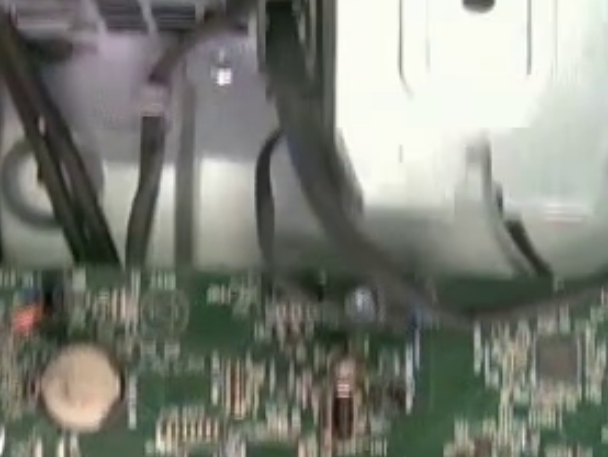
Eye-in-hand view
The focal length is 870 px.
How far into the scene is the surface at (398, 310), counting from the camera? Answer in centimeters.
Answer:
Around 22.7 centimeters.
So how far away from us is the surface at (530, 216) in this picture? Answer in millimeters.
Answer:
Looks like 152 millimeters.
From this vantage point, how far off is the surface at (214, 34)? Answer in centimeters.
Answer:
About 22.1 centimeters.
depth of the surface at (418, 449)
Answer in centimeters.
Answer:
It's 22.6 centimeters away.
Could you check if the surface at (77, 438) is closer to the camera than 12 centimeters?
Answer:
no
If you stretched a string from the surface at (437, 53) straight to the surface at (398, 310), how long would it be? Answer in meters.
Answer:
About 0.094 meters.
